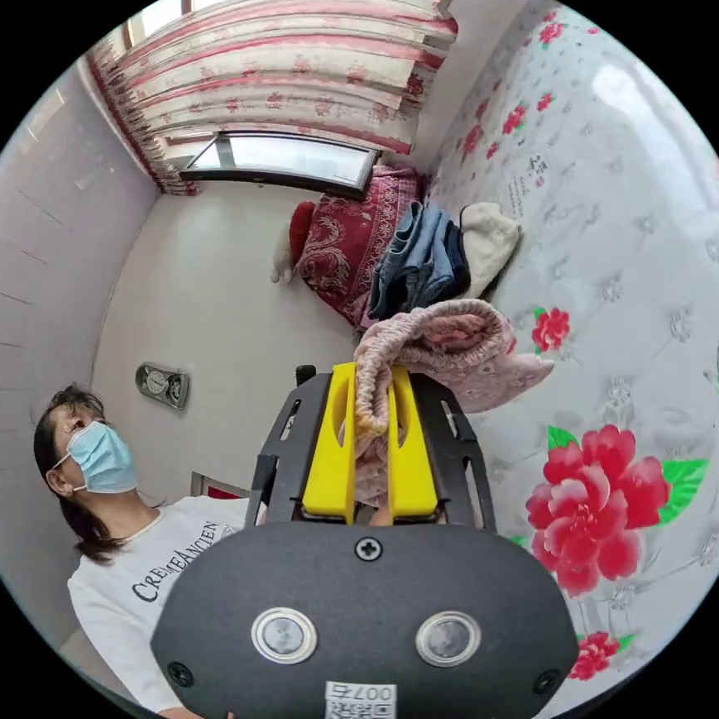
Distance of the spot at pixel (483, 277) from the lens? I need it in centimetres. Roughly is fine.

Close to 49 cm.

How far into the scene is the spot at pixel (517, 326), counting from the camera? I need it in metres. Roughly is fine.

Around 0.40 m.

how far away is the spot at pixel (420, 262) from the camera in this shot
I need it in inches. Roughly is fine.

That's 20 in.

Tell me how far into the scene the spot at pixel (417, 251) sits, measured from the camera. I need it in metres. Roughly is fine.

The camera is 0.51 m from the spot at pixel (417, 251).

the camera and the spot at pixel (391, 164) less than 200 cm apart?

Yes

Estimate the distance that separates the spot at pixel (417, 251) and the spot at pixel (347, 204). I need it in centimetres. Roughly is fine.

Straight line: 109 cm.

